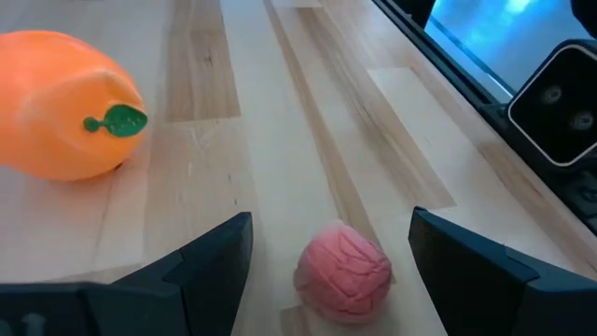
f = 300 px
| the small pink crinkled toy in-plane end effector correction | Right 2 mm and down 3 mm |
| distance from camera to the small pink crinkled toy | 89 mm |
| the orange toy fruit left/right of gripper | Left |
